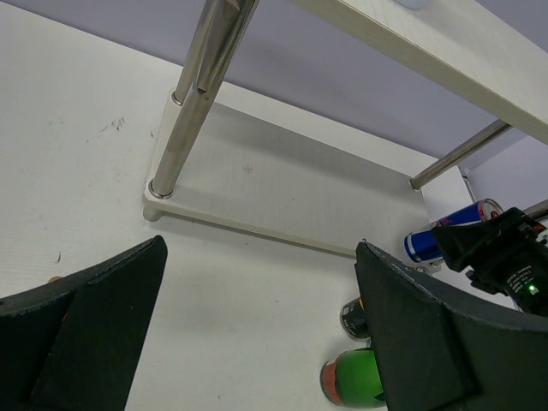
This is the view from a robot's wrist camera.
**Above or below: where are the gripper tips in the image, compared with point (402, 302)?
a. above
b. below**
a.

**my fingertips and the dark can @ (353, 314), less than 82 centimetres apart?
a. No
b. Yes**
b.

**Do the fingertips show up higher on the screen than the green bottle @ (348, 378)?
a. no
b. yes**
b.

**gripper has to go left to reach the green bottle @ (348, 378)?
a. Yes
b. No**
b.

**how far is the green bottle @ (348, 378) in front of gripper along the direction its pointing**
0.016 metres

